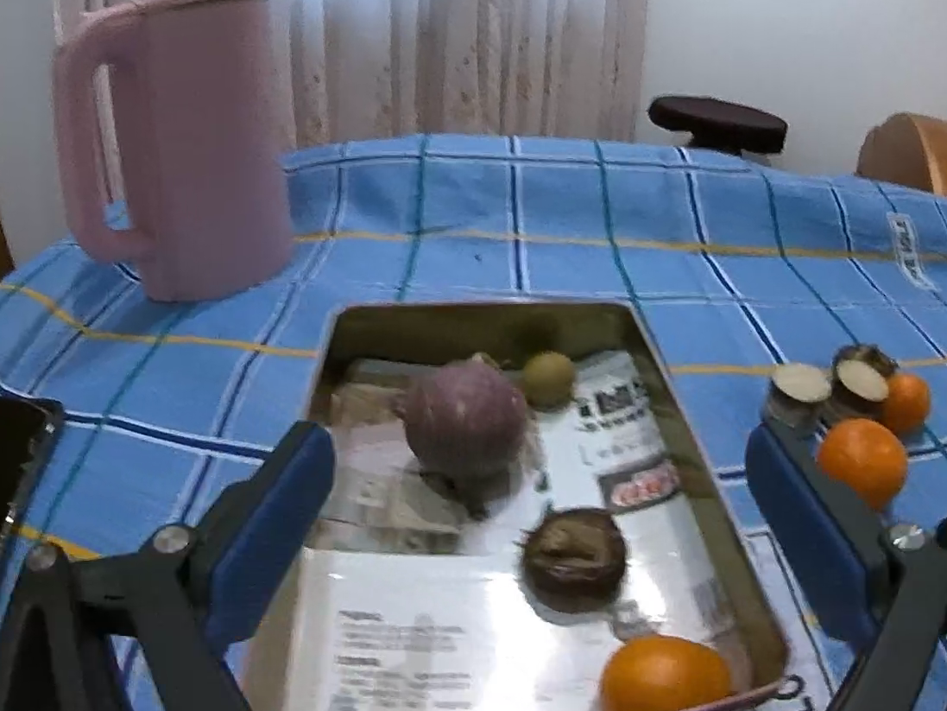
**Compared with the pink metal tin at (666,372), is the pink pitcher down or up in the picture?
[a] up
[b] down**
[a] up

**What displacement of the small green-brown fruit at (549,378), in camera-frame left/right, up/down and forward/back, would make it coincide with the purple round fruit at (467,420)?
[a] right by 3.2 cm; down by 0.5 cm; back by 5.9 cm
[b] left by 3.2 cm; down by 0.5 cm; back by 5.9 cm**
[b] left by 3.2 cm; down by 0.5 cm; back by 5.9 cm

**Which way, left or right, should the purple round fruit at (467,420) be dragged across the image to reach the orange at (666,679)?
[a] left
[b] right**
[b] right

**Which way must the pink pitcher move to reach the orange at (666,679), left or right?
[a] right
[b] left**
[a] right

**Pick down or up: on screen, which way is the pink metal tin at (666,372) from the orange at (666,679)?
[a] down
[b] up**
[b] up

**Direction check: does moving the pink pitcher to the dark brown fruit at (575,558) mean going left or right in the image?
[a] left
[b] right**
[b] right

**Which side of the pink metal tin at (666,372) is the purple round fruit at (467,420) on in the image, left or right?
[a] right
[b] left**
[b] left

**From this view, does the purple round fruit at (467,420) appear narrower than 2.2 cm?
[a] No
[b] Yes**
[a] No

